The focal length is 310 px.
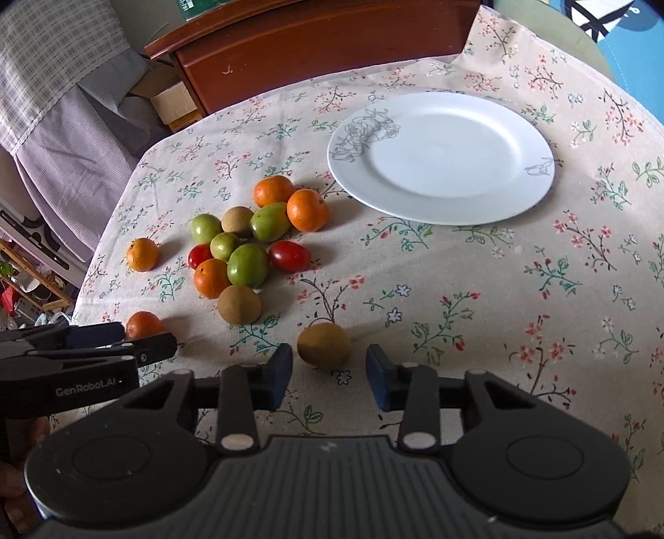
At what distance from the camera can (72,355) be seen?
0.121 m

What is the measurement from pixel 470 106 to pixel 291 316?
27.9 cm

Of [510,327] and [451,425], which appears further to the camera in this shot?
[510,327]

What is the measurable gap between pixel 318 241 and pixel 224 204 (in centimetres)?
12.0

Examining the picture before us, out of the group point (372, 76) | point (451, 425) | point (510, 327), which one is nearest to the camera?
point (451, 425)

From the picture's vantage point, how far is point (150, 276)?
26.1 cm

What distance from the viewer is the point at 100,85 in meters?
0.384

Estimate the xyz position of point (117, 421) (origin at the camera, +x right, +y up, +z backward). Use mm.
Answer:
(-49, -33, -54)

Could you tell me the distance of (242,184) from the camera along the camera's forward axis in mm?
290

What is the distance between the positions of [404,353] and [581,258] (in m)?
0.146

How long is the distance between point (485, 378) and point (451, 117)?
285 millimetres

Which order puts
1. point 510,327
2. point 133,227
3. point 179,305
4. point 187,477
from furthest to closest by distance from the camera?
point 133,227 > point 179,305 > point 510,327 > point 187,477

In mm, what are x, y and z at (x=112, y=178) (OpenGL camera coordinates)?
(-448, 210, -506)

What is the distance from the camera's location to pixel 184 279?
0.801 feet

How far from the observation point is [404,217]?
201 mm

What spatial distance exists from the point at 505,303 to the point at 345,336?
3.90 inches

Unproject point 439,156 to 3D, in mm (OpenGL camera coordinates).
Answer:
(97, 106, -242)

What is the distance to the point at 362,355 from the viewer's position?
0.567 ft

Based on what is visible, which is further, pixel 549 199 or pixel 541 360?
pixel 549 199

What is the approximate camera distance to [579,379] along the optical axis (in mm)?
124

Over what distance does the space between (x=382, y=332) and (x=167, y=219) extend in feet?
0.861

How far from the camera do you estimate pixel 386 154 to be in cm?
25.9

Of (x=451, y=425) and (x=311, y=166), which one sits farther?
(x=311, y=166)
